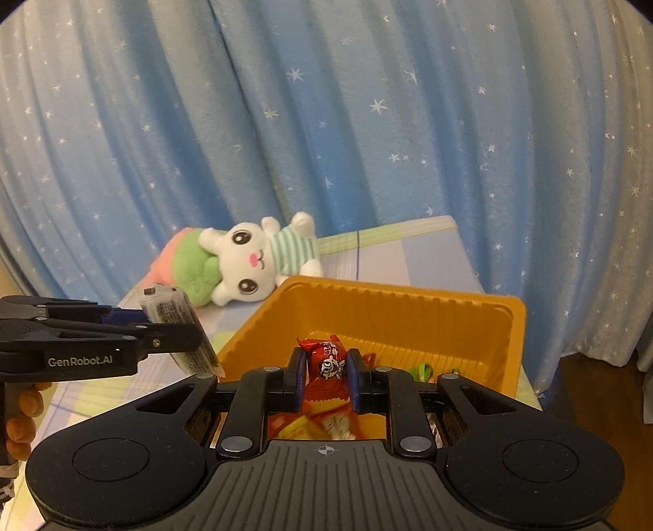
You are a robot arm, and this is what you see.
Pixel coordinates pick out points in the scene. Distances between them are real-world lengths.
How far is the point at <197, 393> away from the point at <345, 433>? My estimate is 7.1 inches.
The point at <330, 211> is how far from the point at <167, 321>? approx 21.2 inches
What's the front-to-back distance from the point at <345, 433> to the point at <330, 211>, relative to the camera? It's 18.1 inches deeper.
